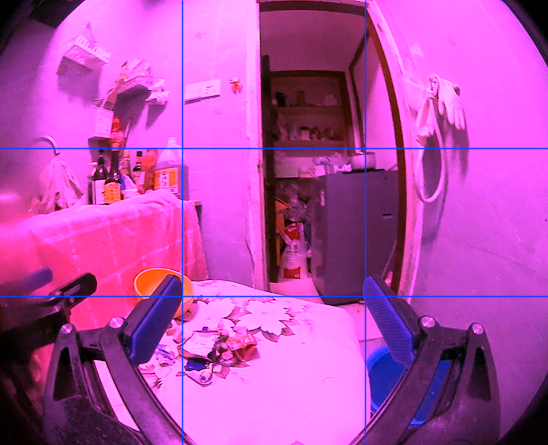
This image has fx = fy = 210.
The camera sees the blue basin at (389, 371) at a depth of 0.4 metres.
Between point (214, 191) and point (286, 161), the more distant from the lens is point (286, 161).
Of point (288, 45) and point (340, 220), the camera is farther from point (288, 45).
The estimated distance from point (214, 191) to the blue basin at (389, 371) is 0.9 metres.
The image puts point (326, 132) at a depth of 2.0 metres.
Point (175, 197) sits 0.6 metres from the camera.
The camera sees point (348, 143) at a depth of 1.9 metres.
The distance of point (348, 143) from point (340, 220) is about 1.1 metres.
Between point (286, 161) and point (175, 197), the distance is 1.6 metres.
